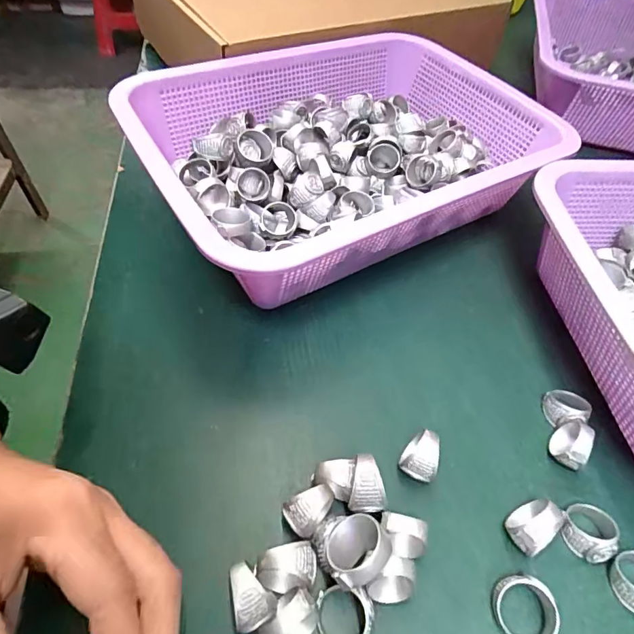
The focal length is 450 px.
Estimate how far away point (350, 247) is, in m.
0.314
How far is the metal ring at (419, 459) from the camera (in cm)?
23.9
